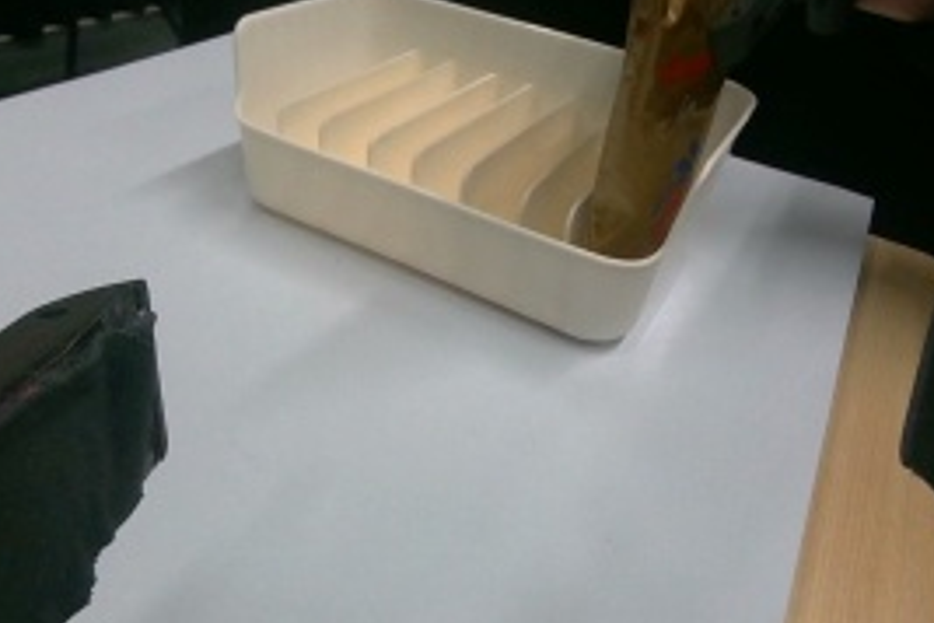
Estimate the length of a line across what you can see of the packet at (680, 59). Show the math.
True span ≈ 3.8 cm
Opposite edges: (626, 46), (718, 68)
Span in the image = √((718 − 626)² + (68 − 46)²) = 95 px
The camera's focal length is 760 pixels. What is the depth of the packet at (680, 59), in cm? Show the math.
Distance = focal length × true span ÷ span in the image = 760 × 3.8 ÷ 95 = 30.4 cm
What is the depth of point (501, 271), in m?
0.334
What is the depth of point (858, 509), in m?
0.304
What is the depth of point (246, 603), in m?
0.222
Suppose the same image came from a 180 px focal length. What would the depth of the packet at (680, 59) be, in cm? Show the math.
Distance = focal length × true span ÷ span in the image = 180 × 3.8 ÷ 95 = 7.2 cm
